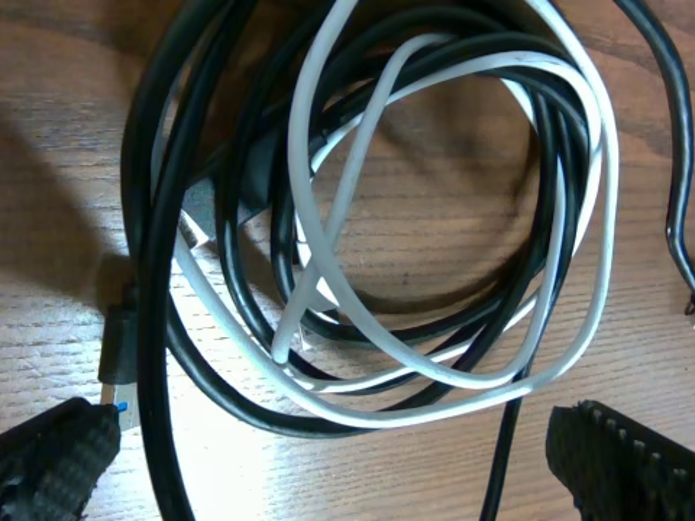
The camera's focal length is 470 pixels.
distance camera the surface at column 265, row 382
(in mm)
139 mm
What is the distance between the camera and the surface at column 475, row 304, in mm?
151 mm
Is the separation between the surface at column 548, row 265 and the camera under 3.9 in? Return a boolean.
False
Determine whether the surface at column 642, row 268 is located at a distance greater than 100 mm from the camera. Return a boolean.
True
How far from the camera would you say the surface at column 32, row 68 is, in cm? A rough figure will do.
9 cm
